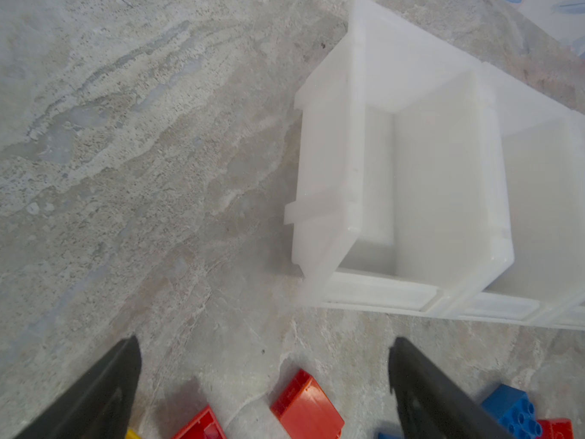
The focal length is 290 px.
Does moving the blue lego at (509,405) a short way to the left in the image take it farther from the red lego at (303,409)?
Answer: no
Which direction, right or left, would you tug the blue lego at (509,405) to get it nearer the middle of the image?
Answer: left
